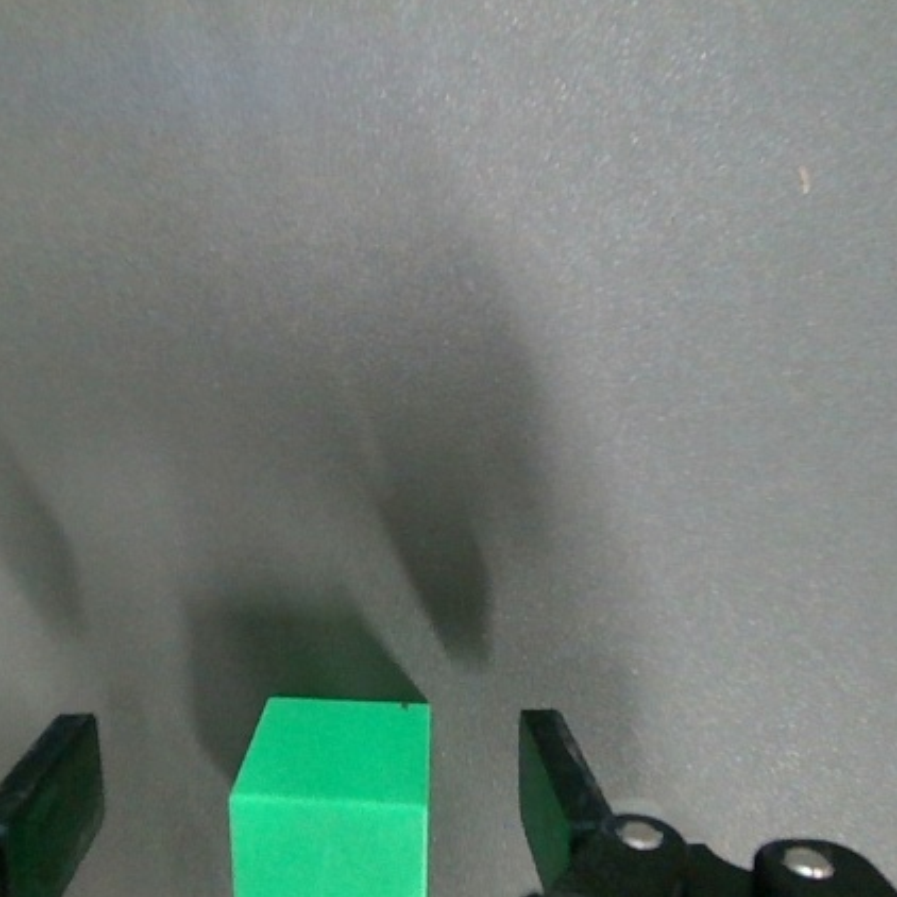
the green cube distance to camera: 5.6 in
